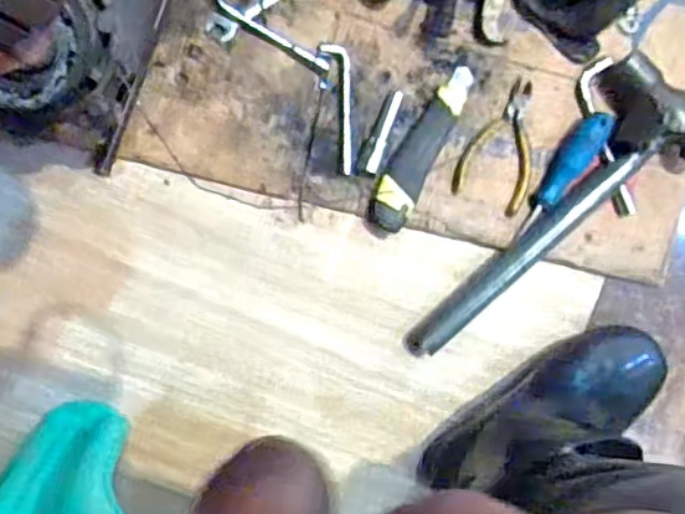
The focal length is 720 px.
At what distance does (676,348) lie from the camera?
2.360 ft

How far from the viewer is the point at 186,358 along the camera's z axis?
655 mm

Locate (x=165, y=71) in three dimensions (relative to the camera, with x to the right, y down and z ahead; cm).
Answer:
(-15.7, -16.5, 64.1)

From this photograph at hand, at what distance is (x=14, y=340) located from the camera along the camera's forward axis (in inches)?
24.89

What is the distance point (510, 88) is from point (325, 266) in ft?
0.772

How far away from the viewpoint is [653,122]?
0.642m

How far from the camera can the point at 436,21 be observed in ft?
2.133

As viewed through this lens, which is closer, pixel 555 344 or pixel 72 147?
pixel 72 147

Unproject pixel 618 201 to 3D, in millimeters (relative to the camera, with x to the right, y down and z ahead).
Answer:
(258, -52, 676)

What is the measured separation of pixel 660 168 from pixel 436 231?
0.217m

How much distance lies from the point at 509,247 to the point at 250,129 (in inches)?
10.27

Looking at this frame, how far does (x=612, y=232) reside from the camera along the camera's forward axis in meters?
0.678

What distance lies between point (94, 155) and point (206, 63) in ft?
0.417

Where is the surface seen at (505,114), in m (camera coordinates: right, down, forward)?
(0.150, -0.130, 0.662)

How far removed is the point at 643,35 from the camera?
0.679 meters

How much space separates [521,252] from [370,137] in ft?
0.566

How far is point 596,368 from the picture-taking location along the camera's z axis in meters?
0.659

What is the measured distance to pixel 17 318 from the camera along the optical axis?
0.635m

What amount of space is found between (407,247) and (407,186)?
6.0 cm
